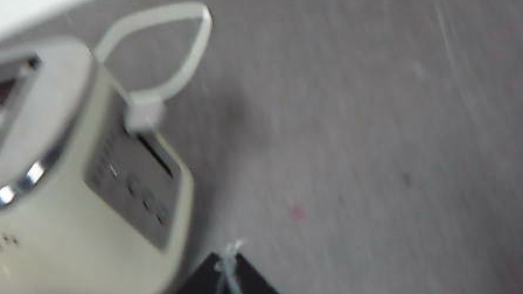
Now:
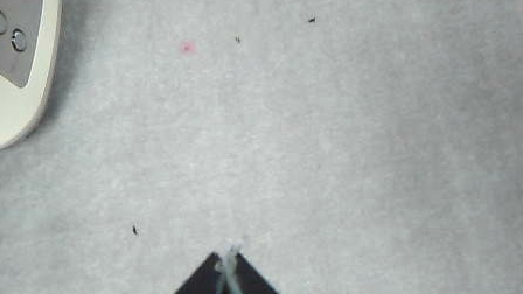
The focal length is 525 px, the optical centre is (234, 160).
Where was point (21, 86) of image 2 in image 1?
[162, 250]
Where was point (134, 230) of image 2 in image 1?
out of view
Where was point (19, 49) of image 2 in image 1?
[162, 222]
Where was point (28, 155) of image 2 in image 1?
out of view
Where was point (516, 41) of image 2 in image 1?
out of view
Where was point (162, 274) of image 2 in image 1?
out of view
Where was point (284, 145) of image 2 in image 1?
[394, 292]
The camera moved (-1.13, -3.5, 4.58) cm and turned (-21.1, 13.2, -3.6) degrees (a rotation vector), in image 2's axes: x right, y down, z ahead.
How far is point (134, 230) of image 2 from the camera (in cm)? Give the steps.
Match in image 1: out of view, so can't triangulate
Depth ≈ 34.6 cm
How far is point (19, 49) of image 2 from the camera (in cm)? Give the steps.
Match in image 1: (162, 222)
Lens distortion: small
With the camera's turn undone = (162, 222) rotated by (21.1, -13.2, 3.6) degrees = (29, 13)
Shift in y = 13 - 49 = -36 px
Pixels from centre = 13 - 160 = -147 px
Depth = (focal length · move down - pixels from centre · move ahead) / shift = (525 · (-3.5) - (-147) · 4.58) / (-36) = (-1837.5 - (-673.26)) / (-36) = -1164.24 / (-36) = 32.3 cm
